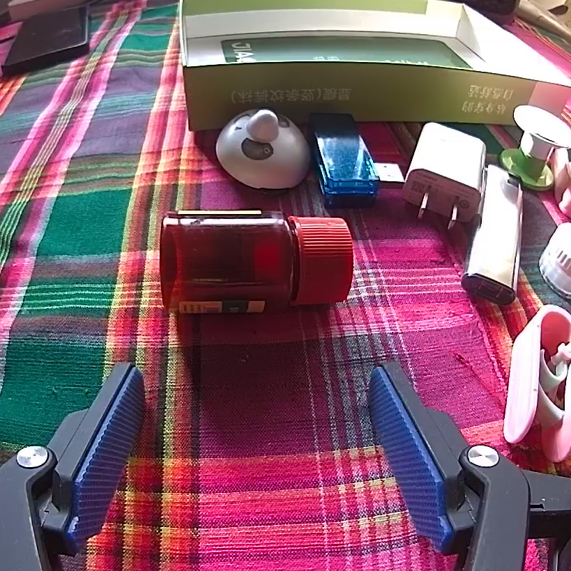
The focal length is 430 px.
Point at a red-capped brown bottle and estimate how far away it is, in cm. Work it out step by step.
Position in the image: (254, 261)
Opposite edges: (159, 262), (353, 262)
Size in the image = 353 - 159 = 194 px
True size ≈ 5.5 cm
Distance = focal length · true size / size in the image = 430 · 5.5 / 194 = 12.2 cm
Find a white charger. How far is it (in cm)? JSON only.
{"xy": [446, 173], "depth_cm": 15.7}
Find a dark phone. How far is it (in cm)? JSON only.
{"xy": [49, 37], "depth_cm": 30.3}
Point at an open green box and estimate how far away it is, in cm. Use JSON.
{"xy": [362, 65], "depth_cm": 18.6}
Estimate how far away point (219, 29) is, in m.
0.291
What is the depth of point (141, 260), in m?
0.153
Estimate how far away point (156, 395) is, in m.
0.120
